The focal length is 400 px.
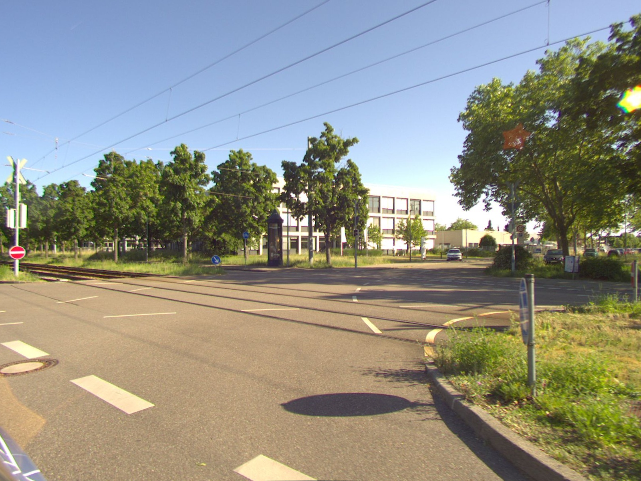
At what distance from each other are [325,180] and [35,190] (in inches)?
1910

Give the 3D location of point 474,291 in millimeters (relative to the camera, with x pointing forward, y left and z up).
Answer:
(15228, -5852, -1888)

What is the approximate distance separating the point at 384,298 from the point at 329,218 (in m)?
23.2

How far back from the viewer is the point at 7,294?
13.8m

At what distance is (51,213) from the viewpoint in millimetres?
48085

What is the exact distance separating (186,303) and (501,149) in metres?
18.9

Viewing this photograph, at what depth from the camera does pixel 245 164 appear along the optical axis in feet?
137

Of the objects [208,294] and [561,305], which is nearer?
[561,305]

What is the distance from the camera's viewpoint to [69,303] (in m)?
11.3

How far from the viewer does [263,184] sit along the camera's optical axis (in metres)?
42.6

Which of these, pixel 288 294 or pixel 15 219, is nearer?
pixel 288 294

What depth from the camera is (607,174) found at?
20526mm

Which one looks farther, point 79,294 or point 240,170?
point 240,170

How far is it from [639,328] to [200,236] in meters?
47.5

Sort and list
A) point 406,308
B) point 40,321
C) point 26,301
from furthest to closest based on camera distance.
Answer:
1. point 26,301
2. point 406,308
3. point 40,321

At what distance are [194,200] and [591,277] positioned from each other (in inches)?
916

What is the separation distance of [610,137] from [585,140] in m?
2.64

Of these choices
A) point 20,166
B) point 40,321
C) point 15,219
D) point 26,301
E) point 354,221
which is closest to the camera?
point 40,321

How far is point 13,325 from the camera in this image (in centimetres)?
794

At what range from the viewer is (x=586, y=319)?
8.15 meters

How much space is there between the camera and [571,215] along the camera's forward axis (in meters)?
25.8

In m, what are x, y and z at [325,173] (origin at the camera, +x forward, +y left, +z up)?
(33.23, -0.45, 5.44)

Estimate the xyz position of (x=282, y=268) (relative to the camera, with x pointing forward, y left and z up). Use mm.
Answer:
(36991, 3523, -2528)
